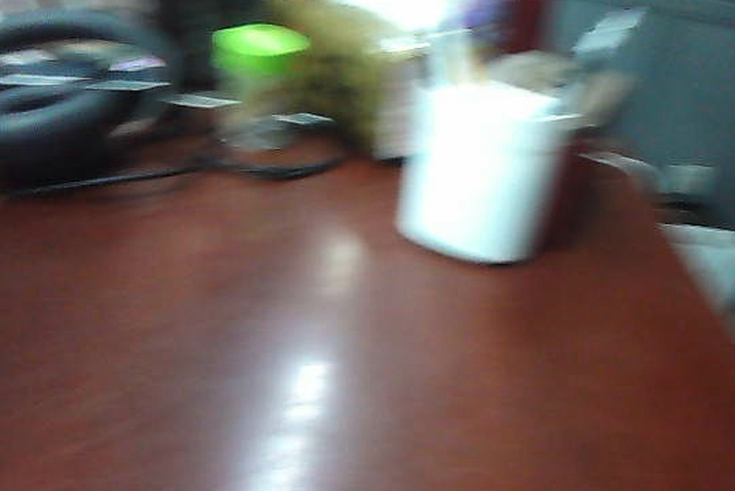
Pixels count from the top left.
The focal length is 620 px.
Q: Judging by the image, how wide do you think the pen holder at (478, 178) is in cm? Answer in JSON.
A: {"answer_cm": 8.8}
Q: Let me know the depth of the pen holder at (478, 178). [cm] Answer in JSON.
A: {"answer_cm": 37.1}
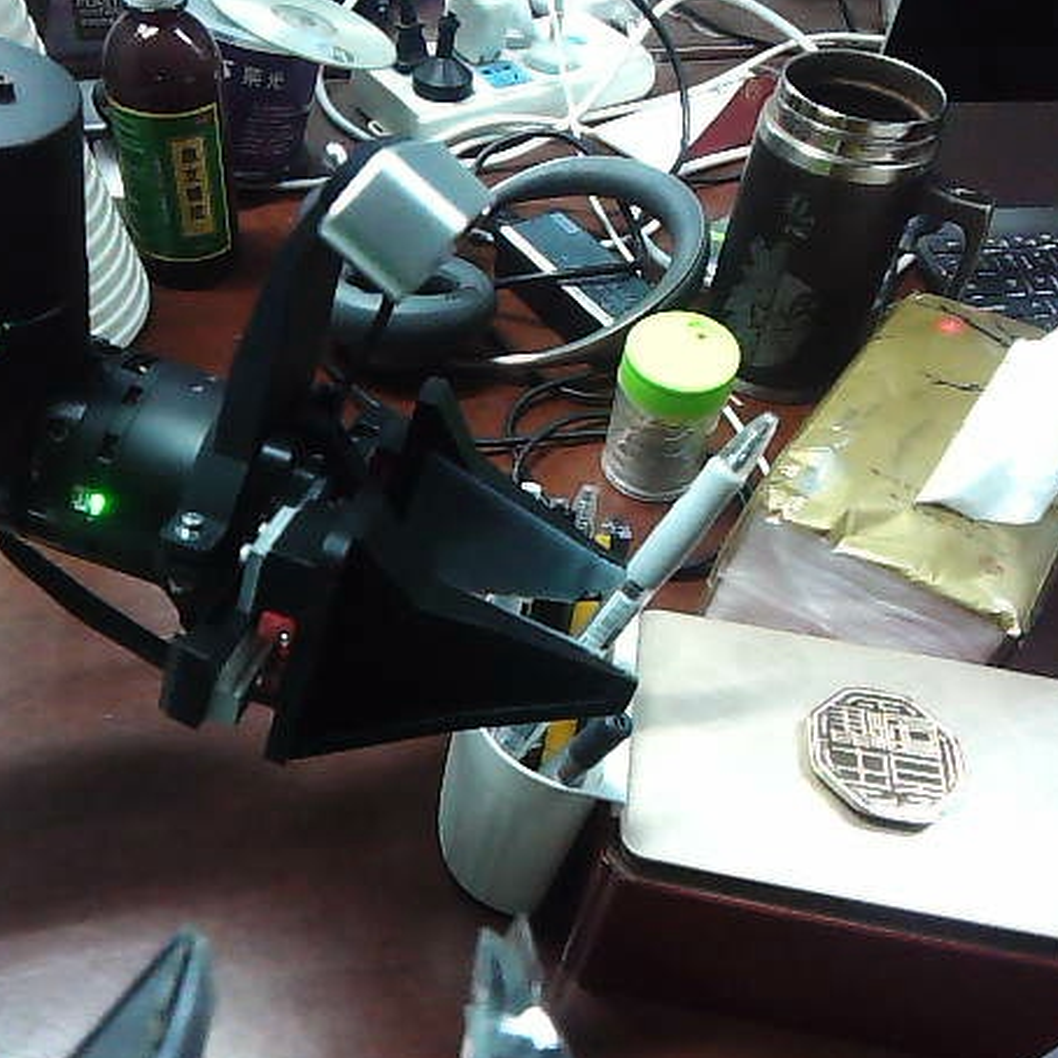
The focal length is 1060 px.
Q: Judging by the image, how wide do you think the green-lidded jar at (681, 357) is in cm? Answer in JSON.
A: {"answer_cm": 4.5}
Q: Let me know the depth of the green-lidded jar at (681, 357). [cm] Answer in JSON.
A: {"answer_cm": 46.6}
